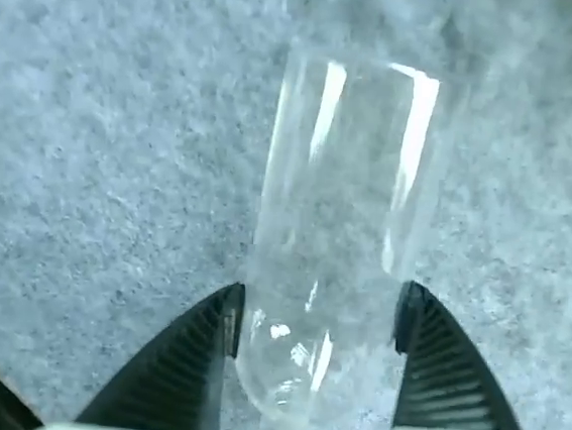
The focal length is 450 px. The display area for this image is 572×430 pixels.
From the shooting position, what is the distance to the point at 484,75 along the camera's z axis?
0.12 metres

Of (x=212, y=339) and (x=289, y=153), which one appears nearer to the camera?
(x=212, y=339)

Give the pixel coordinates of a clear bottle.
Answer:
[346, 202]

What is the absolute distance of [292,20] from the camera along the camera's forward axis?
11.9 cm

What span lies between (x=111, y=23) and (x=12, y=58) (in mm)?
29

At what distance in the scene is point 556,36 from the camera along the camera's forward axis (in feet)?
0.38

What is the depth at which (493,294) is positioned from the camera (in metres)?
0.14

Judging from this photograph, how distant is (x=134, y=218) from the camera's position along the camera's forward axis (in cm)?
13.8

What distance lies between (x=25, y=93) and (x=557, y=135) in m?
0.15

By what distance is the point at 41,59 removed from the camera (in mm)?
125

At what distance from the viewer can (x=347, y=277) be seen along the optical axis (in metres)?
0.13

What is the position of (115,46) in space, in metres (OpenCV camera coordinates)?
(-0.045, -0.045, 0.124)

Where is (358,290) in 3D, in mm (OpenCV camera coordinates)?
(21, 22, 133)

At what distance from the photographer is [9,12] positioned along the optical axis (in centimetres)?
12.2

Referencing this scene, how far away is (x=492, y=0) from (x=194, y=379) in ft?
0.38

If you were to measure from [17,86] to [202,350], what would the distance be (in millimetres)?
90

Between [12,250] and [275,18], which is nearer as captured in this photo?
[275,18]
